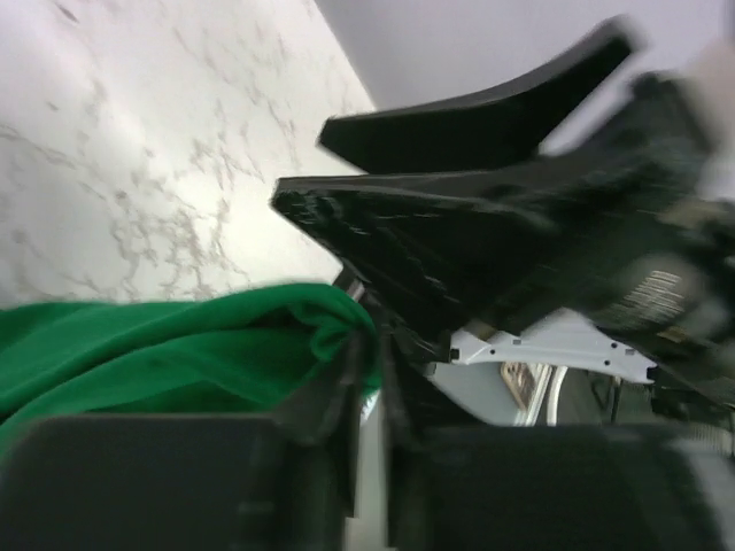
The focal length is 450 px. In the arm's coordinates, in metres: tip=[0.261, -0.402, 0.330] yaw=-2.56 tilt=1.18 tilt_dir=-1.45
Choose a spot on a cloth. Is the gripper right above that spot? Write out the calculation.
Cloth: pixel (233, 352)
Going straight down, the gripper lands at: (316, 332)
Error right in the image ≈ -0.025 m
Error up in the image ≈ -0.007 m
Image right, in the arm's axes = (cos(yaw), sin(yaw)) = (cos(-2.56), sin(-2.56)) = (-0.836, -0.549)
Image up, in the arm's axes = (-sin(yaw), cos(yaw)) = (0.549, -0.836)
Move = error right × image right + error up × image up = -0.025 × (-0.836, -0.549) + (-0.007) × (0.549, -0.836) = (0.017, 0.020) m
Target = tip + move = (0.261, -0.402) + (0.017, 0.020) = (0.278, -0.382) m
Length of the move = √(0.017² + 0.020²) = 0.026 m
Lined up (within 0.02 m)? 0.026 ≥ 0.02, so no
